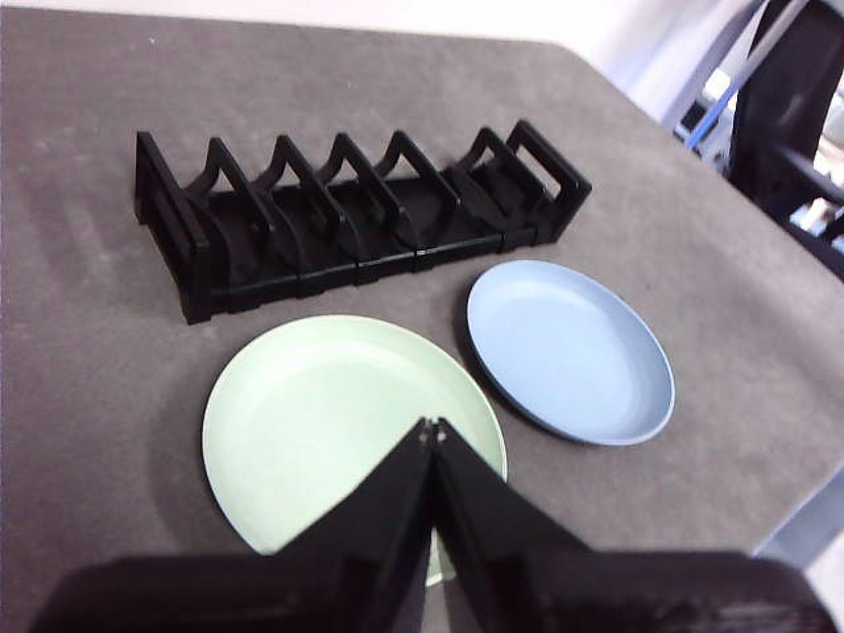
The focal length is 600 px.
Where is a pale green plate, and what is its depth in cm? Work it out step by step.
Pixel: (314, 401)
Edges: (204, 462), (470, 376)
Span in pixels = √((470 - 204)² + (462 - 376)²) = 280 px
Real span ≈ 19.5 cm
Depth = focal length × real span / span in pixels = 600 × 19.5 / 280 = 41.8 cm
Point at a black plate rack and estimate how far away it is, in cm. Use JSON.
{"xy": [259, 243], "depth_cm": 42.7}
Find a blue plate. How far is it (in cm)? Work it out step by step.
Pixel: (567, 350)
Edges: (488, 271), (652, 436)
Span in pixels = √((652 - 488)² + (436 - 271)²) = 233 px
Real span ≈ 19.8 cm
Depth = focal length × real span / span in pixels = 600 × 19.8 / 233 = 51.0 cm
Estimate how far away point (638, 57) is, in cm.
130.8
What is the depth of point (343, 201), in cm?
53.3
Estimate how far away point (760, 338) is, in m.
0.677
